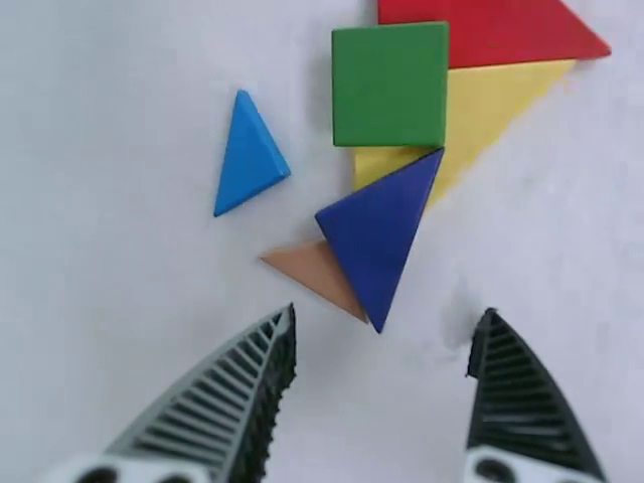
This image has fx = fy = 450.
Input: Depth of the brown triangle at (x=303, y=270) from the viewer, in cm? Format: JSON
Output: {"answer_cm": 17.1}
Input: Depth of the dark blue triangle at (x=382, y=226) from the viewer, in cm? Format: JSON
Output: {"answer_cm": 15.2}
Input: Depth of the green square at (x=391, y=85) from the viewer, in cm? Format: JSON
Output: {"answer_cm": 13.7}
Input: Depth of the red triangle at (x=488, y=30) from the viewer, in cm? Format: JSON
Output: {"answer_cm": 13.7}
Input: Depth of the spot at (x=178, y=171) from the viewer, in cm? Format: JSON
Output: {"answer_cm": 18.1}
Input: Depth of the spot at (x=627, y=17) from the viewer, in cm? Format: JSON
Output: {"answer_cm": 13.4}
